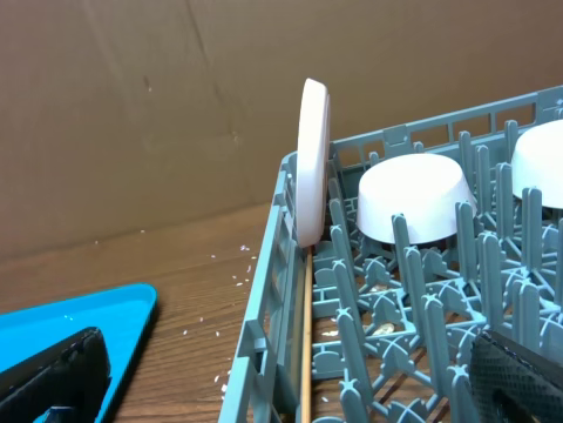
The lateral shift required before the jaws line up with the white bowl located at (414, 186) is 11.4 cm to the right.
Projected onto the approach axis, the distance from the fingertips to the white bowl located at (414, 186) comes to 25.2 cm.
